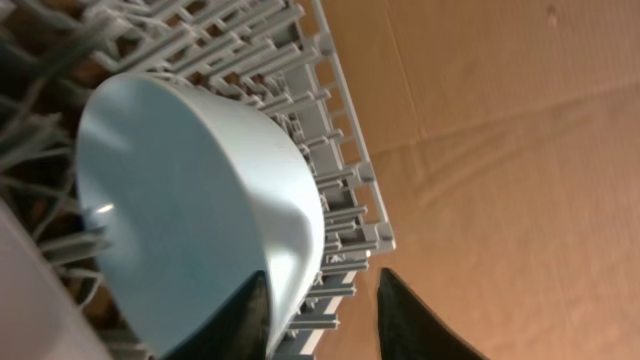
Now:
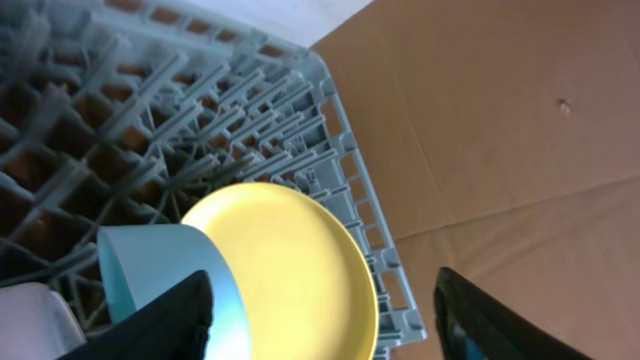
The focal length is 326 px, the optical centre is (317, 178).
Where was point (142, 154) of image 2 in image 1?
[79, 20]
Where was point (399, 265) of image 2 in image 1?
[374, 179]
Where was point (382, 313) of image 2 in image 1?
[355, 227]
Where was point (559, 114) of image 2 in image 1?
[546, 25]
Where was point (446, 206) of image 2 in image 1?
[420, 121]
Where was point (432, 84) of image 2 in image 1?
out of view
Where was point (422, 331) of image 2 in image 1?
[392, 242]
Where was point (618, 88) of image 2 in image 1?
out of view
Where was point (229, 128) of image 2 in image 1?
[190, 8]
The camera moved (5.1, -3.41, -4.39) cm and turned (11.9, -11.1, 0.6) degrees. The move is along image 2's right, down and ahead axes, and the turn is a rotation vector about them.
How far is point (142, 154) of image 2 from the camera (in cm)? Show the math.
Match in image 1: (79, 20)
Lens distortion: small
Without the rotation = (79, 20) rotated by (-11.9, 11.1, -0.6) degrees = (176, 110)
Parallax in y = 110 − 154 = -44 px
Pixels from centre = 110 − 178 = -68 px
Depth = (focal length × move down − pixels from centre × move ahead) ÷ parallax = (326 × (-3.41) − (-68) × (-4.39)) ÷ (-44) = (-1111.66 − 298.52) ÷ (-44) = -1410.18 ÷ (-44) = 32.0 cm
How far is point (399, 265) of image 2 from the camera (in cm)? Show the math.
Match in image 1: (374, 179)
Lens distortion: small
Without the rotation = (374, 179) rotated by (-11.9, 11.1, -0.6) degrees = (445, 249)
Parallax in x = 445 − 399 = 46 px
Pixels from centre = 445 − 317 = 128 px
Depth = (focal length × move right − pixels from centre × move ahead) ÷ parallax = (326 × 5.1 − 128 × (-4.39)) ÷ 46 = (1662.6 − (-561.92)) ÷ 46 = 2224.52 ÷ 46 = 48.4 cm
